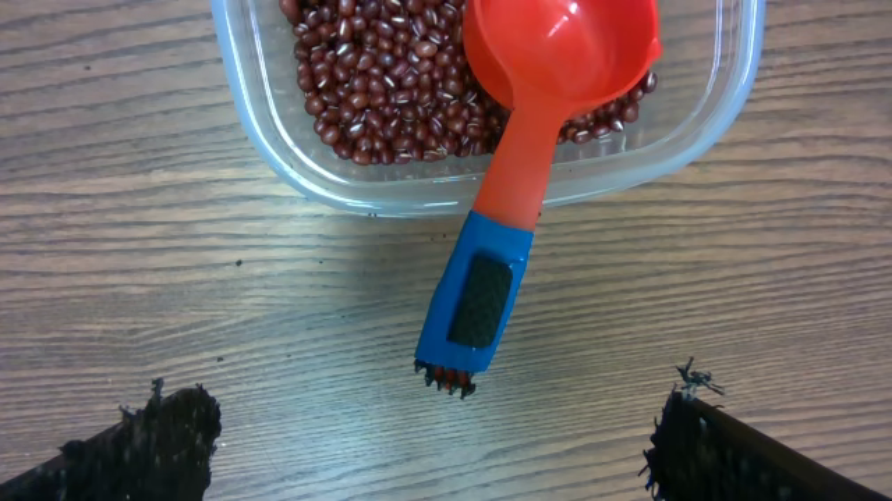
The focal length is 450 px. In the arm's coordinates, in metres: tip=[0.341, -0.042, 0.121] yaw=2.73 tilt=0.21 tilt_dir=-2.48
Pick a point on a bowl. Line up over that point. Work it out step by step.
Bowl: pixel (428, 188)
Spot straight below the gripper: (428, 337)
Error right in the picture: about 0.001 m
Error up in the picture: about 0.040 m
Picture right, in the arm's axes = (cos(yaw), sin(yaw)) = (cos(2.73), sin(2.73)) = (-0.916, 0.400)
Picture up, in the arm's axes = (-sin(yaw), cos(yaw)) = (-0.400, -0.916)
Move = error right * picture right + error up * picture up = 0.001 * (-0.916, 0.400) + 0.040 * (-0.400, -0.916) = (-0.017, -0.036) m
Target = tip + move = (0.341, -0.042) + (-0.017, -0.036) = (0.324, -0.078) m
Length of the move = sqrt((-0.017)^2 + (-0.036)^2) = 0.040 m
Lined up before the move (within 0.02 m)? 0.040 >= 0.02, so no
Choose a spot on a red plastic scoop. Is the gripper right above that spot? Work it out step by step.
Red plastic scoop: pixel (562, 53)
Spot straight below the gripper: (428, 337)
Error right in the picture: about 0.044 m
Error up in the picture: about 0.082 m
Picture right, in the arm's axes = (cos(yaw), sin(yaw)) = (cos(2.73), sin(2.73)) = (-0.916, 0.400)
Picture up, in the arm's axes = (-sin(yaw), cos(yaw)) = (-0.400, -0.916)
Move = error right * picture right + error up * picture up = 0.044 * (-0.916, 0.400) + 0.082 * (-0.400, -0.916) = (-0.073, -0.058) m
Target = tip + move = (0.341, -0.042) + (-0.073, -0.058) = (0.268, -0.100) m
Length of the move = sqrt((-0.073)^2 + (-0.058)^2) = 0.093 m
Lined up (within 0.02 m)? 0.093 >= 0.02, so no
